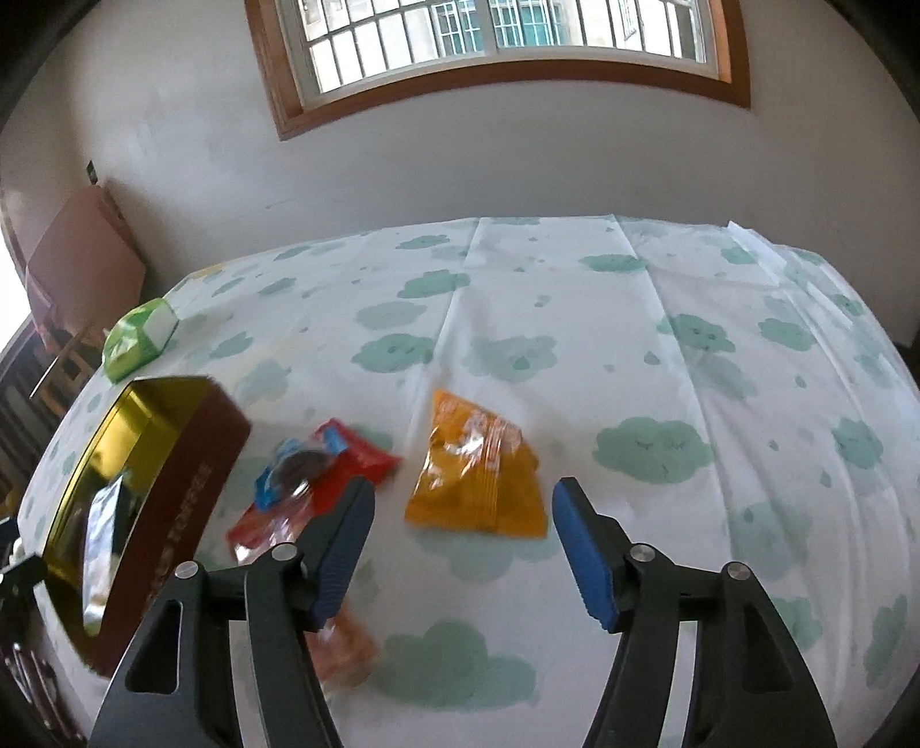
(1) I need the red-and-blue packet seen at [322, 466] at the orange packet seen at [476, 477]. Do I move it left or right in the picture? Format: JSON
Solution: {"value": "right"}
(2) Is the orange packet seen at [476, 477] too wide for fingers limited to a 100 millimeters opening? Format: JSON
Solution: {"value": false}
